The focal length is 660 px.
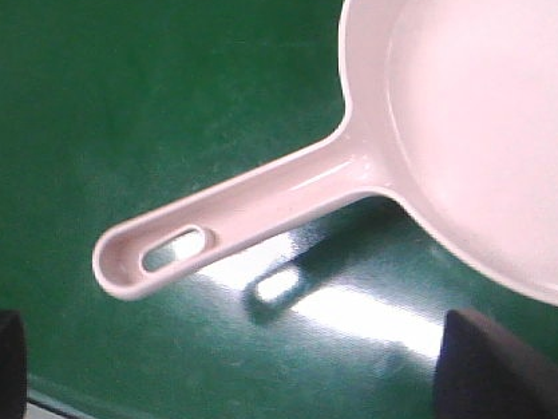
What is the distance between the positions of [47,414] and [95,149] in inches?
6.11

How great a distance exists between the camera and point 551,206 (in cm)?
31.4

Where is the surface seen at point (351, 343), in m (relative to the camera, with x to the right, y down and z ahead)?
(0.035, 0.066, 0.331)

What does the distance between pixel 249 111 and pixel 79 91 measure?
11.6 centimetres

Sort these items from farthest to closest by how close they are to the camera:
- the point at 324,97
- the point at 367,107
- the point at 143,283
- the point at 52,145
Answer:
the point at 52,145 > the point at 324,97 > the point at 367,107 > the point at 143,283

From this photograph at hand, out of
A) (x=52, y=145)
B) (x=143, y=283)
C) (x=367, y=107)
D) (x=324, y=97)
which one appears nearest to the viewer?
(x=143, y=283)

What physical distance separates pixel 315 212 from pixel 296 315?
0.09m

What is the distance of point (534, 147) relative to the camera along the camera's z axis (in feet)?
1.05

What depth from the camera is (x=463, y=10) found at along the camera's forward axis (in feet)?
1.13

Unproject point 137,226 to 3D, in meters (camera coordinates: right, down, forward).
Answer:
(-0.060, 0.007, 0.275)

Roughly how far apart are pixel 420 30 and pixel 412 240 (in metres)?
0.11

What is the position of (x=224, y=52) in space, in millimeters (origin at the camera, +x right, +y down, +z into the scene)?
(-33, -92, 385)

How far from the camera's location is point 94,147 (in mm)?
397

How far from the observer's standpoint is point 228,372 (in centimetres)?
34.6

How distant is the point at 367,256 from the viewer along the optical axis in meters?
0.34

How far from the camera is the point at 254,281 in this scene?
35.1cm

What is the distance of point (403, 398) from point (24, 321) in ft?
0.73

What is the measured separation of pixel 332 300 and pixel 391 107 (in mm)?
102

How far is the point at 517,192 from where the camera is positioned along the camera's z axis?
12.54 inches

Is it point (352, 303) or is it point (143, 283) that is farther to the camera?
point (352, 303)

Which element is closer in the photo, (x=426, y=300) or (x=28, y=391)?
(x=426, y=300)

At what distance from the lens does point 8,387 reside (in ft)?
0.36

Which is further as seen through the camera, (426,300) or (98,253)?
(426,300)
